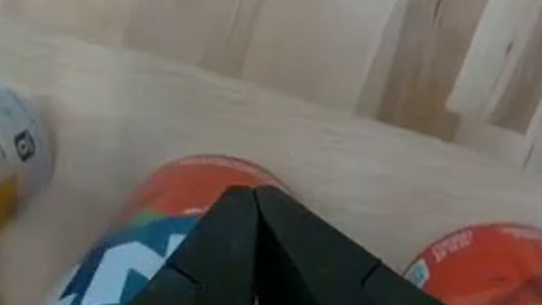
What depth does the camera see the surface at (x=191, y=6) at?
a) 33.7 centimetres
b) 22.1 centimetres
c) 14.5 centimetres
a

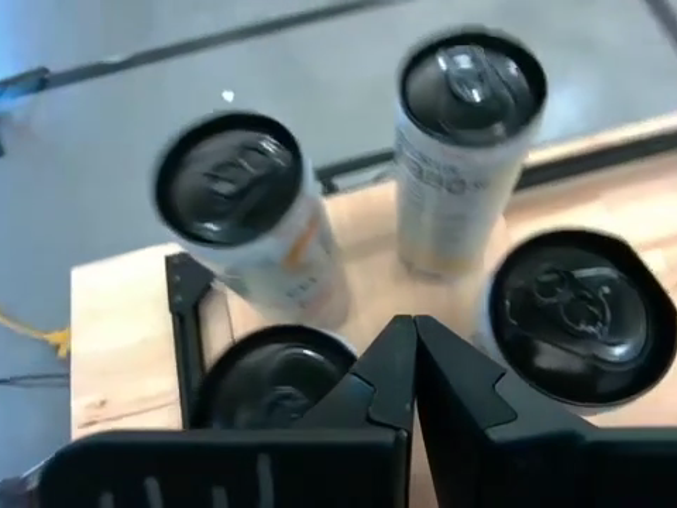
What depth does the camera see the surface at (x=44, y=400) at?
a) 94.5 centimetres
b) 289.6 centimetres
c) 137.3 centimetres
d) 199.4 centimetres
c

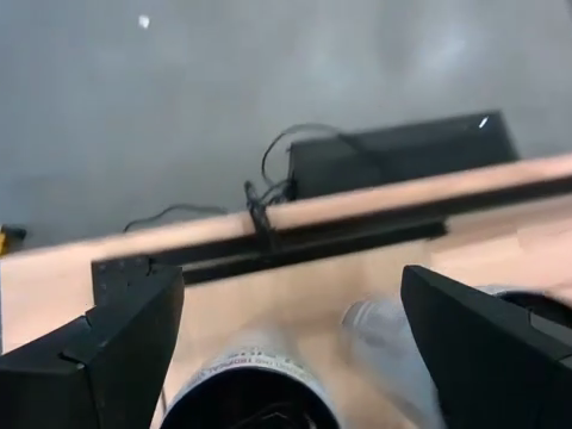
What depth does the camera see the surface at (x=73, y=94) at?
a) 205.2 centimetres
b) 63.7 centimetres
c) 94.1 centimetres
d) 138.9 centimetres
d

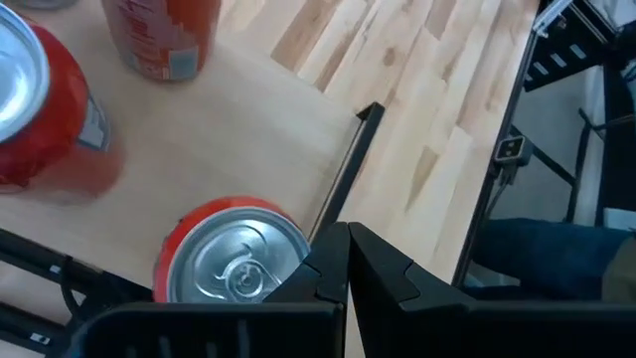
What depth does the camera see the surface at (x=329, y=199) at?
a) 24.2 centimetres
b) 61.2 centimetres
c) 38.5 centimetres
a

